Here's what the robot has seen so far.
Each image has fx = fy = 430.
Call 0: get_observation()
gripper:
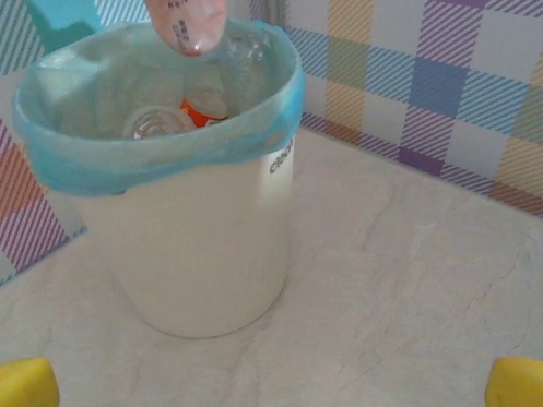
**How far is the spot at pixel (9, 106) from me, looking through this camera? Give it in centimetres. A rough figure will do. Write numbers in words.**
fifty-five centimetres

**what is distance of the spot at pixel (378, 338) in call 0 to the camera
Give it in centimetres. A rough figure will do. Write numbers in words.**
fifty-one centimetres

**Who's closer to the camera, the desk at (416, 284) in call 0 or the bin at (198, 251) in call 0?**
the bin

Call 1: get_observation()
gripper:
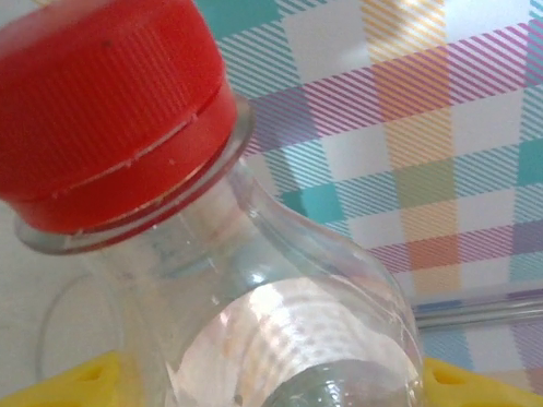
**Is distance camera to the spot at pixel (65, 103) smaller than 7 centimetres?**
yes

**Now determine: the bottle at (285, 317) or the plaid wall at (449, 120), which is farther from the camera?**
the plaid wall

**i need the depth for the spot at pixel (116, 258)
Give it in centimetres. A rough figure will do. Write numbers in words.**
six centimetres

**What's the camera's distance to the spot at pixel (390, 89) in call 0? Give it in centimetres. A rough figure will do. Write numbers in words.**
seventy-eight centimetres

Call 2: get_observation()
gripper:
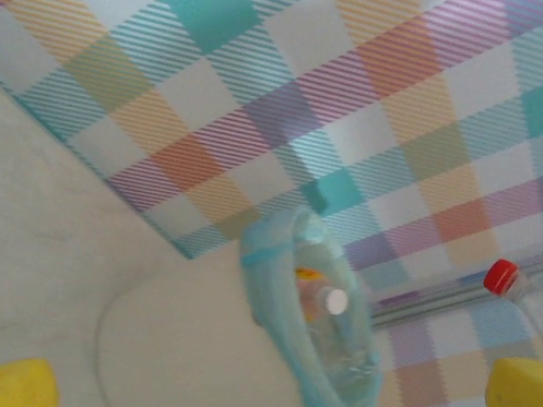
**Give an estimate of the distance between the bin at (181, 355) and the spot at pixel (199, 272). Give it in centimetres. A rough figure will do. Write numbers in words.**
ten centimetres

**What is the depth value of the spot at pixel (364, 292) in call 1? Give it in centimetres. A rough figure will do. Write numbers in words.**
seven centimetres

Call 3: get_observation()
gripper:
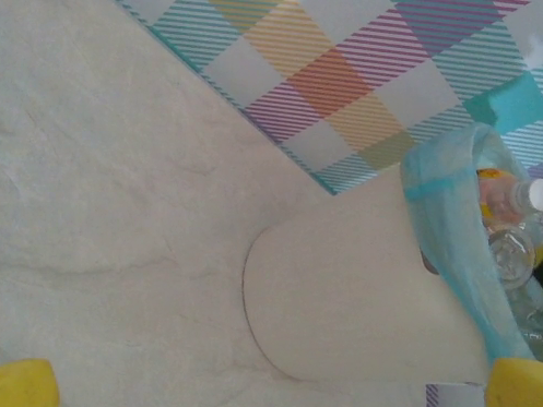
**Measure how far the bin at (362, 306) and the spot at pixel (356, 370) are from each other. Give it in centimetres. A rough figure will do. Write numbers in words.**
ten centimetres

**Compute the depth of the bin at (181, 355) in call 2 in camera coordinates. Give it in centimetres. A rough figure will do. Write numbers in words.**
forty-seven centimetres

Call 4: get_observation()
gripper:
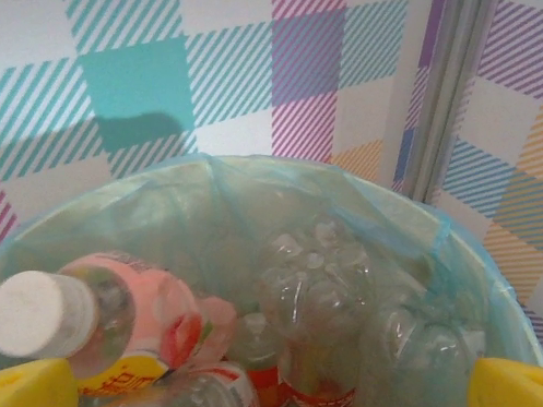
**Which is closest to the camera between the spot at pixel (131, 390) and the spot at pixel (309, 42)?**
the spot at pixel (131, 390)

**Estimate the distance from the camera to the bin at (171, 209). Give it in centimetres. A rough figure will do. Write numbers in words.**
twenty-nine centimetres

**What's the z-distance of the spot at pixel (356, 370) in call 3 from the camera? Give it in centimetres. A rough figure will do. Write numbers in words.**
forty-six centimetres

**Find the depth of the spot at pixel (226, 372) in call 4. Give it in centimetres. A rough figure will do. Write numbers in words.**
twenty-four centimetres

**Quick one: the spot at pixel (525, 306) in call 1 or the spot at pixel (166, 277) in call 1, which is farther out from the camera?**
the spot at pixel (525, 306) in call 1

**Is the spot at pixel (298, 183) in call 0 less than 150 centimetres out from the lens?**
yes

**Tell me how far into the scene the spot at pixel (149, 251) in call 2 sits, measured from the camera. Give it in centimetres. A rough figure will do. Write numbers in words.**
seventy-two centimetres

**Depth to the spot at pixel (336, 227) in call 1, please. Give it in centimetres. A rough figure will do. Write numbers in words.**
seventy-four centimetres

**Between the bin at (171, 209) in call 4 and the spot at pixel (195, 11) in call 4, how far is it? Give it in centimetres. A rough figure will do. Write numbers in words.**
eighteen centimetres

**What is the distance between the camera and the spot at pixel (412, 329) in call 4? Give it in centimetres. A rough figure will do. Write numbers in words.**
twenty-one centimetres

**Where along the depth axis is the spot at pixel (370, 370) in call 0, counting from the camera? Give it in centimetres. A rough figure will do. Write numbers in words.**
forty-eight centimetres

